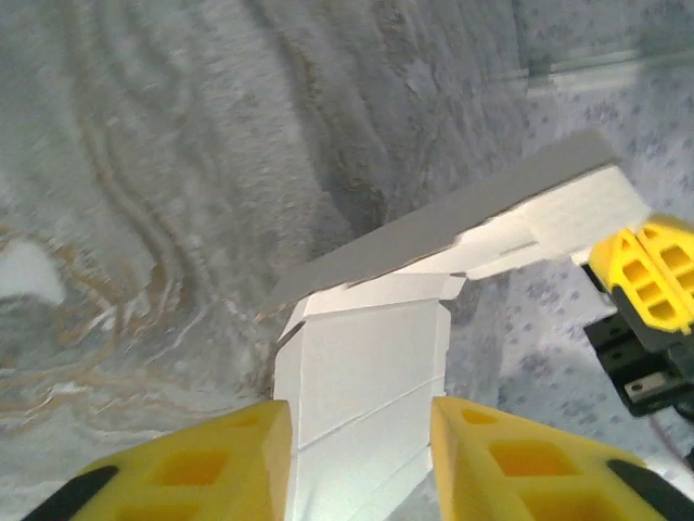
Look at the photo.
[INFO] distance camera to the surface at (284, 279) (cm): 20.6
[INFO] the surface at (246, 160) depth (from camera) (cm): 18.3
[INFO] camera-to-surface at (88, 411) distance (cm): 13.4
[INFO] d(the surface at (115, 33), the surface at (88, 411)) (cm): 12.1
